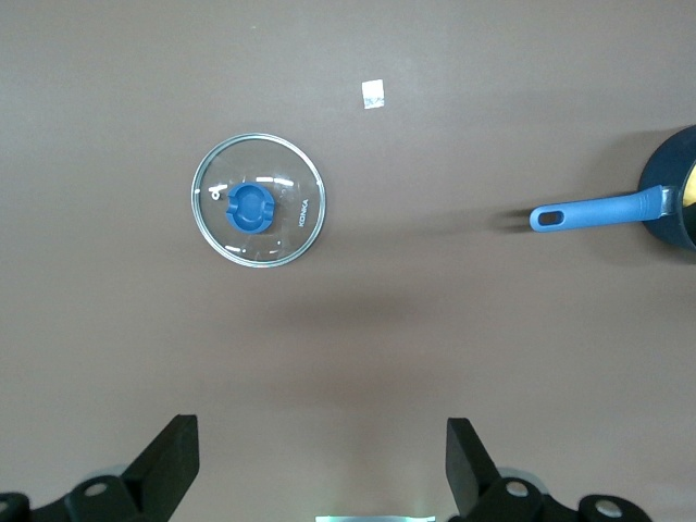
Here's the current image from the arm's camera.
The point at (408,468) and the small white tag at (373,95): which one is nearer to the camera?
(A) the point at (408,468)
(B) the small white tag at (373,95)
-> B
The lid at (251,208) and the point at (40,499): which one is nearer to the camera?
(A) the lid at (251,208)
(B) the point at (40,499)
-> A
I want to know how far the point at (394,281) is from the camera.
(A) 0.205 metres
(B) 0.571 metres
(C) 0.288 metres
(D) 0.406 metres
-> B
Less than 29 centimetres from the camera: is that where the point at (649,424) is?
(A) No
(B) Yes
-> A
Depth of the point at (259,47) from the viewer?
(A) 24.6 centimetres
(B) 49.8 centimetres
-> B
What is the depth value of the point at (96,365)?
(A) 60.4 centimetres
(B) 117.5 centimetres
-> A
